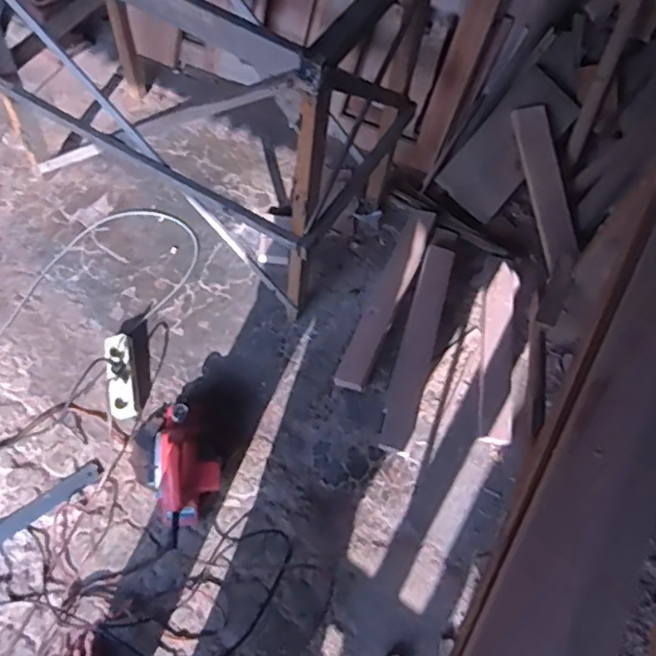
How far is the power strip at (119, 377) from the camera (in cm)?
142.1
